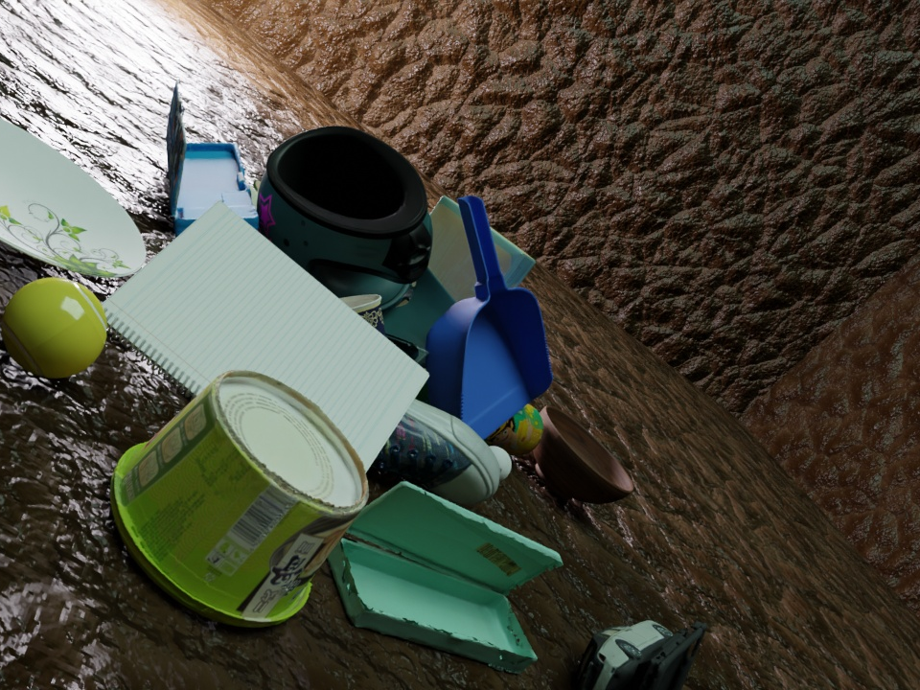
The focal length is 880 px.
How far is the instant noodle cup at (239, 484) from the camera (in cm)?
54.0
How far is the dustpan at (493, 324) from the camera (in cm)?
92.7
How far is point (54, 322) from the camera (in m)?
0.54
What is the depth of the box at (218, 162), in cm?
100.7
